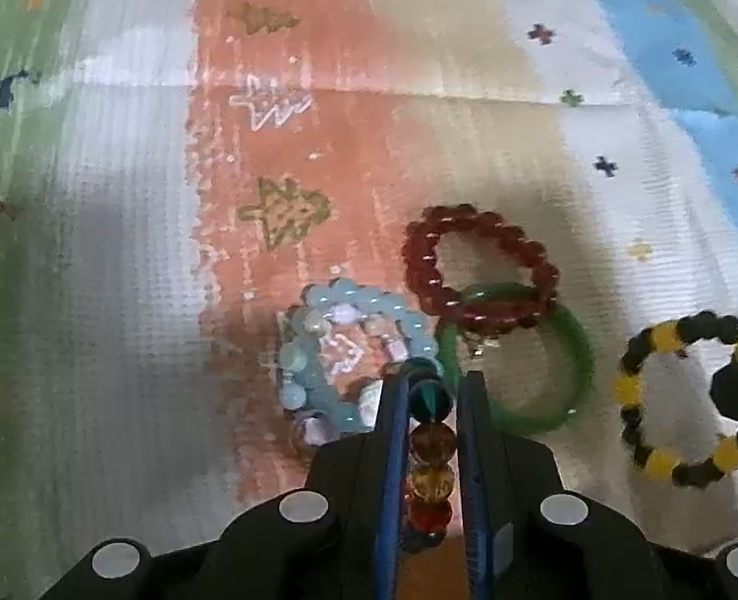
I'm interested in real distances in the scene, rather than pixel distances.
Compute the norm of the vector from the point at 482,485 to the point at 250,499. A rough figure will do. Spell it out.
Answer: fifteen centimetres
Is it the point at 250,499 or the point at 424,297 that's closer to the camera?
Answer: the point at 250,499
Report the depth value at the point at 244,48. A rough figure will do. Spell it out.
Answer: thirty-one centimetres
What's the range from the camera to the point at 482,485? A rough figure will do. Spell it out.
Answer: nine centimetres
